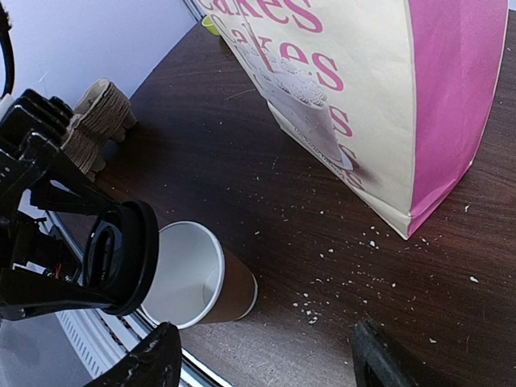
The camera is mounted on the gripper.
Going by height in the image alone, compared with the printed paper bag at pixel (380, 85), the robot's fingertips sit lower.
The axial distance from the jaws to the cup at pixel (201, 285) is 15.1 cm.
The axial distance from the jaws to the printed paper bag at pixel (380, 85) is 3.8 cm.
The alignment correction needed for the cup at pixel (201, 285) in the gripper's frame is 6.5 cm to the left and 11.6 cm down.
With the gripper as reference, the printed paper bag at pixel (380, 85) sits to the right.
